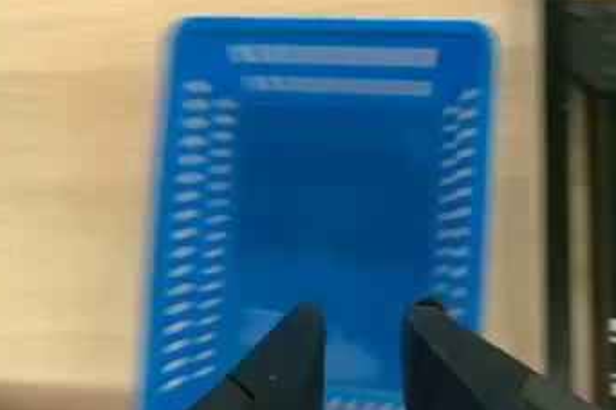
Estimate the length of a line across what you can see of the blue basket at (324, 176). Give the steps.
Physical span: about 11.5 cm
Edges: (154, 232), (482, 255)
Span in the image = sqrt((482 - 154)^2 + (255 - 232)^2) = 329 px
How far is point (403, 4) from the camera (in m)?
0.26
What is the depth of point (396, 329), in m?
0.25
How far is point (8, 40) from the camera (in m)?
0.28
